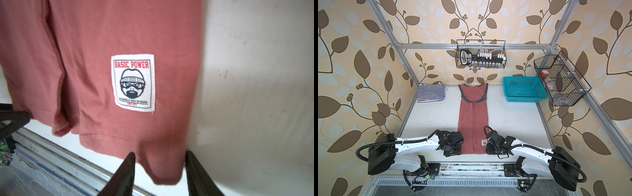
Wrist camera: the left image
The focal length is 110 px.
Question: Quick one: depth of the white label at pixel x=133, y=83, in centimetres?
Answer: approximately 8.7 cm

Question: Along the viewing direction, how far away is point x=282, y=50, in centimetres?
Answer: approximately 5.7 cm

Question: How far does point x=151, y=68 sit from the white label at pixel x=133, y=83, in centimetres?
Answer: approximately 2.0 cm

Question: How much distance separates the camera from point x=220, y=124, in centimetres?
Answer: approximately 7.8 cm

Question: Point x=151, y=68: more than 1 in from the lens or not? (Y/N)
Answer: Y

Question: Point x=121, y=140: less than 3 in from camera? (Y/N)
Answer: N

